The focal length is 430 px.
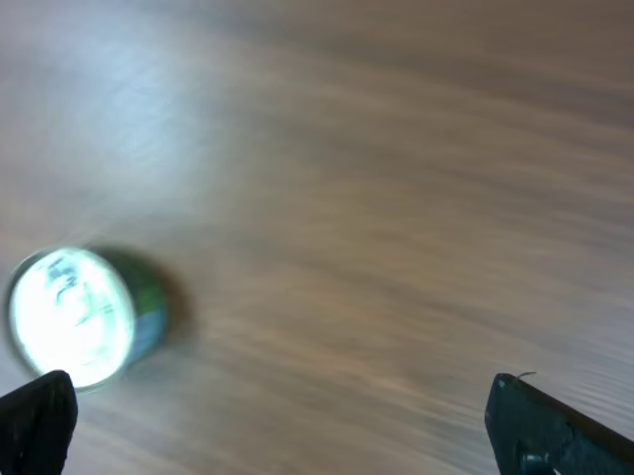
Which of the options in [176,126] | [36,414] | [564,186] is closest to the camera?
[36,414]

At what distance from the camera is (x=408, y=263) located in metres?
0.208

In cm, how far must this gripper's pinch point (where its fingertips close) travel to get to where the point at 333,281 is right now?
12.1

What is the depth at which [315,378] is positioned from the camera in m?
0.219

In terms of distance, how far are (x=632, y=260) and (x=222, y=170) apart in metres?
0.190

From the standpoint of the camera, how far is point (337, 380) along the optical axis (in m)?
0.218

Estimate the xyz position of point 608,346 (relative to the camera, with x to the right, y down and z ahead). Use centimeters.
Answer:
(12.8, 4.8, 19.9)

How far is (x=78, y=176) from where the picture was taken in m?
0.228

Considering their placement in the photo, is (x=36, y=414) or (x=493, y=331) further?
(x=493, y=331)

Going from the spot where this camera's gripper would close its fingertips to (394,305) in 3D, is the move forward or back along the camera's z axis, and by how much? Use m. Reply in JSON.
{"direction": "forward", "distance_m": 0.116}

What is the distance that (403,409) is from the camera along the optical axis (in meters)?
0.214

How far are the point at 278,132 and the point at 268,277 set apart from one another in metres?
0.073

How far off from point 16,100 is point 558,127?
280 millimetres

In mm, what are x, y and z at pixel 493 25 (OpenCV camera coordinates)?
(77, -93, 194)

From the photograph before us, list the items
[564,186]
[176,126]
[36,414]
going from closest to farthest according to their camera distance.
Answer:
[36,414]
[564,186]
[176,126]

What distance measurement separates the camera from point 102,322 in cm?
20.0

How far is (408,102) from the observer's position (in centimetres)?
20.1

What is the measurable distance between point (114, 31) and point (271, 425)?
22.6 cm

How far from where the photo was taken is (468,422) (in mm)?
211

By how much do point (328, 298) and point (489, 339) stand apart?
0.252 ft

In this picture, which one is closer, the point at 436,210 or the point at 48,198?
the point at 436,210

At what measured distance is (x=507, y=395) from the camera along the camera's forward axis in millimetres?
90

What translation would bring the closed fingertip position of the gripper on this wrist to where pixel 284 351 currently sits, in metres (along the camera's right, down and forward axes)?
(-0.009, 0.024, 0.126)

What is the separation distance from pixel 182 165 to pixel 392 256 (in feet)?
0.382

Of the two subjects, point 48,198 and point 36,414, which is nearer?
point 36,414

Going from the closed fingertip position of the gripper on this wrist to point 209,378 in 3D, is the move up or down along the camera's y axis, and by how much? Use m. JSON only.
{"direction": "down", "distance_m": 0.042}

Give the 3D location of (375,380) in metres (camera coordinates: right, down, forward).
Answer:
(0.029, 0.071, 0.215)
